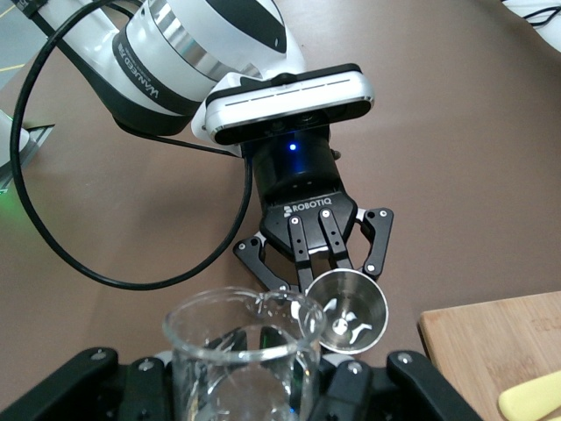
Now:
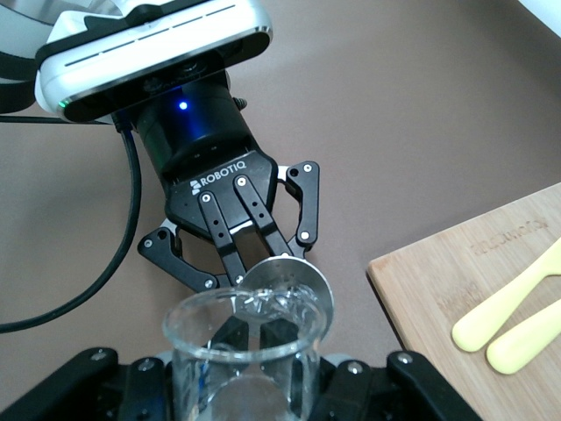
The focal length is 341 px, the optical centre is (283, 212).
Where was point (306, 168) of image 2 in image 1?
[382, 213]
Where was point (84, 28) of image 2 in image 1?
[239, 84]
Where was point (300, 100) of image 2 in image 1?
[383, 162]
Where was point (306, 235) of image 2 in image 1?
[372, 268]
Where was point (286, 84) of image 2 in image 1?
[372, 147]
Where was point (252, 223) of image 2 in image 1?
[328, 248]
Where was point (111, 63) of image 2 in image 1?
[255, 107]
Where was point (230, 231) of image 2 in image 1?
[308, 251]
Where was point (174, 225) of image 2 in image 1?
[264, 238]
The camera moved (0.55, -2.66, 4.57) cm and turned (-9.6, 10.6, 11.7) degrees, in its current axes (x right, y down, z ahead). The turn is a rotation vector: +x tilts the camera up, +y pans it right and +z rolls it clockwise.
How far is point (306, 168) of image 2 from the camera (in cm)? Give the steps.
In image 1: (382, 213)
Lens distortion: small
With the camera's turn undone = (382, 213) rotated by (9.6, -10.6, -11.7) degrees = (310, 143)
Parallax in y = 143 - 168 = -25 px
Pixels from centre = 143 - 212 = -69 px
Depth = (focal length * move down - pixels from centre * move ahead) / parallax = (341 * (-2.66) - (-69) * 4.57) / (-25) = (-907.06 - (-315.33)) / (-25) = -591.73 / (-25) = 23.7 cm
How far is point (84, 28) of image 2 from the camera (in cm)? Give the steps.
In image 1: (239, 84)
Lens distortion: small
With the camera's turn undone = (239, 84) rotated by (9.6, -10.6, -11.7) degrees = (131, 26)
Parallax in x = 131 - 84 = 47 px
Pixels from centre = 131 - 283 = -152 px
Depth = (focal length * move right - pixels from centre * move ahead) / parallax = (341 * 0.55 - (-152) * 4.57) / 47 = (187.55 - (-694.64)) / 47 = 882.19 / 47 = 18.8 cm
